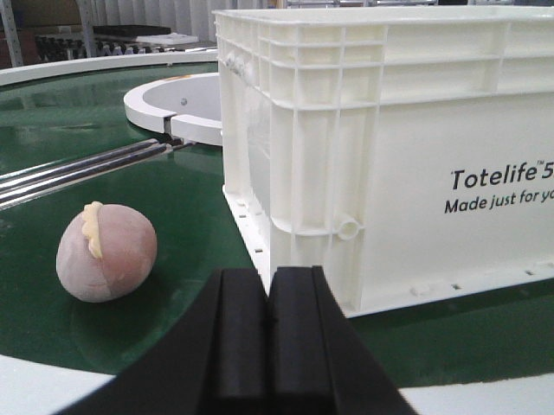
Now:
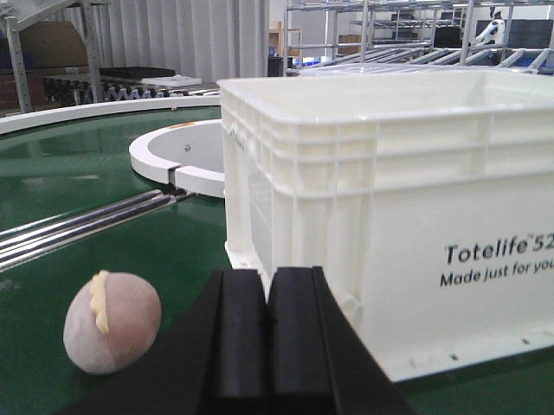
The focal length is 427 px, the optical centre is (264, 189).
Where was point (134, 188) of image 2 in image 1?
[129, 137]
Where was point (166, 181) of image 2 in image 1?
[162, 130]
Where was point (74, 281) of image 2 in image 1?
[69, 221]
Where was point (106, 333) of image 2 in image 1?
[100, 258]
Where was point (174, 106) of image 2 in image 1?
[170, 62]
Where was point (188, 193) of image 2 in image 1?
[185, 142]
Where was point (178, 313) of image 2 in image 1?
[175, 249]
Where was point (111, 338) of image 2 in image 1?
[104, 263]
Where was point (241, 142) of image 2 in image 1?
[237, 69]
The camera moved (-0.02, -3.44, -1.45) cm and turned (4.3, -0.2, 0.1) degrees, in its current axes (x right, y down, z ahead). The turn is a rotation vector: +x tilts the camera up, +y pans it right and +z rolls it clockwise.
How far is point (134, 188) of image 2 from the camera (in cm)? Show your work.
Match in image 1: (129, 137)
Lens distortion: small
Corrected for the turn = (129, 137) rotated by (-4.3, 0.2, -0.1) degrees = (131, 170)
Parallax in y = 170 − 188 = -18 px
Pixels from centre = 170 − 189 = -19 px
Depth = (focal length × move down − pixels from centre × move ahead) / parallax = (427 × (-3.44) − (-19) × (-1.45)) / (-18) = (-1468.88 − 27.55) / (-18) = -1496.43 / (-18) = 83.1 cm
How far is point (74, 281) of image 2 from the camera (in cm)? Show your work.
Match in image 1: (69, 221)
Lens distortion: small
Corrected for the turn = (69, 221) rotated by (-4.3, 0.2, -0.1) degrees = (69, 254)
Parallax in y = 254 − 281 = -27 px
Pixels from centre = 254 − 189 = 65 px
Depth = (focal length × move down − pixels from centre × move ahead) / parallax = (427 × (-3.44) − 65 × (-1.45)) / (-27) = (-1468.88 − (-94.25)) / (-27) = -1374.63 / (-27) = 50.9 cm
